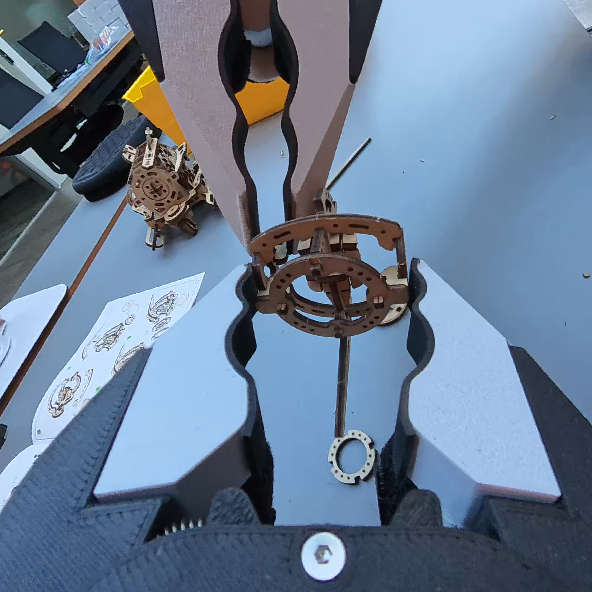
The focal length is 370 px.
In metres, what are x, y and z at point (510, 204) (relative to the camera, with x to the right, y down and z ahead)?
(0.136, -0.058, 0.220)

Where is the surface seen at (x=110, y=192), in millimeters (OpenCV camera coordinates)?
(-303, -173, 662)

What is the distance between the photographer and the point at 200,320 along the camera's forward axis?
0.105 meters

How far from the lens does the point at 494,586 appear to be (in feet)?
0.146

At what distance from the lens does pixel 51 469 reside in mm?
70

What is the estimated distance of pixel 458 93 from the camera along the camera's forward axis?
1.034ft

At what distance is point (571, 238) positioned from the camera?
18.7 centimetres

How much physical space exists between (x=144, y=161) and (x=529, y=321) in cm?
36.6

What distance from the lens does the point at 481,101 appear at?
0.293 m

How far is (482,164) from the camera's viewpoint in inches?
9.96

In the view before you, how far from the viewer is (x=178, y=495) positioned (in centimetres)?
6.5

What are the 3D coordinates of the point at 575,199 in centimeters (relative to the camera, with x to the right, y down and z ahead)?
(16.3, -5.6, 19.8)

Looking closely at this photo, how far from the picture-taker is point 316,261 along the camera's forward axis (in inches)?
4.41
